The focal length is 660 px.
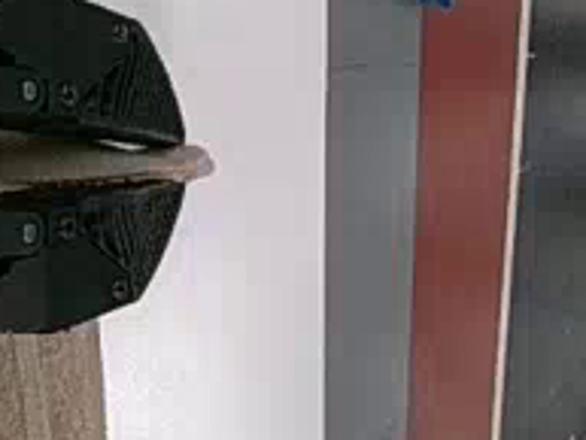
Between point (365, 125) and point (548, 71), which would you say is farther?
point (548, 71)

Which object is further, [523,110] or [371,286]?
[523,110]

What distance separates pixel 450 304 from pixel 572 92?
5.134 ft

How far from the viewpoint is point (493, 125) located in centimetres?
254.2

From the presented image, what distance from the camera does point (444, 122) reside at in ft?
7.219

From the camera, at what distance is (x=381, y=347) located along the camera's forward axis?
211.1 cm

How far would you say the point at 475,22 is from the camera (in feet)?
7.396

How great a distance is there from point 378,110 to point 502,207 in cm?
116.4

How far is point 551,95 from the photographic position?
3043mm

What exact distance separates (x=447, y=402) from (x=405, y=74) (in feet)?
4.524

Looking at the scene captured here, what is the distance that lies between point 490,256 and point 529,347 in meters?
0.931

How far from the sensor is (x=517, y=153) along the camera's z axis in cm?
279.2

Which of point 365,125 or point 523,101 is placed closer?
point 365,125

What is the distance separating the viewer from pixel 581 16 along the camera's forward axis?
3230 mm

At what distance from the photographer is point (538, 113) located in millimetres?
2952

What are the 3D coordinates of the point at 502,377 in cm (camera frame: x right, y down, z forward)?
(101.1, 76.2, 311.7)

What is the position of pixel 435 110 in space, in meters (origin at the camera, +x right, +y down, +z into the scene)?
(0.477, -0.364, 2.132)

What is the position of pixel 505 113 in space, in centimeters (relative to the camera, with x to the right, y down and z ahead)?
(88.4, -44.0, 261.7)

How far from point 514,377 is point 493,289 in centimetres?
69.2

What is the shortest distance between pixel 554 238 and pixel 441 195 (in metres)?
1.481

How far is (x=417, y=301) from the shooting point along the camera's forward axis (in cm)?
225.7
